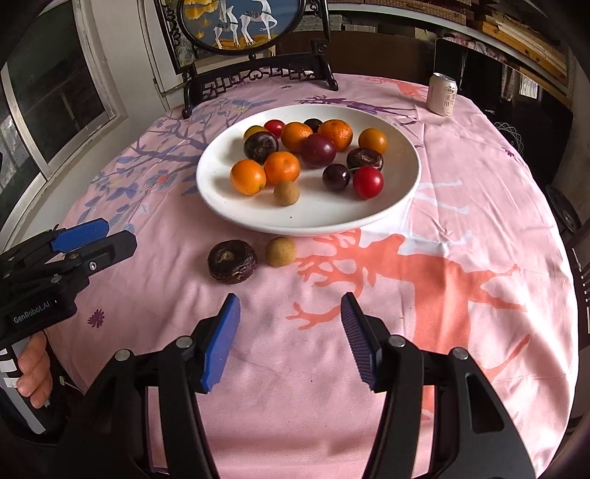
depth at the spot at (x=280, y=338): 15.6 cm.
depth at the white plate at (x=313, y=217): 21.0 cm.
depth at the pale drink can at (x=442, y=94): 31.6 cm.
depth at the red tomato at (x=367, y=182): 19.9 cm.
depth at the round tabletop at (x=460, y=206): 20.4 cm.
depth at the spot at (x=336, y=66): 91.2 cm.
